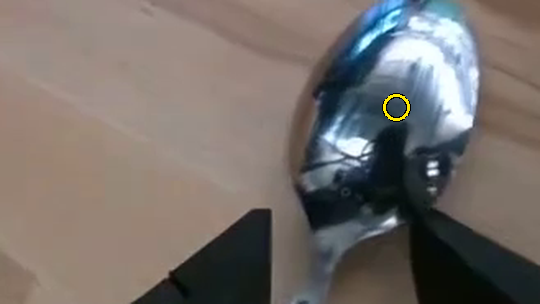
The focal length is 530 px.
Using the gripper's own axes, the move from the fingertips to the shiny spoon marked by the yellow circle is 8 mm right, 26 mm up and 1 mm back.
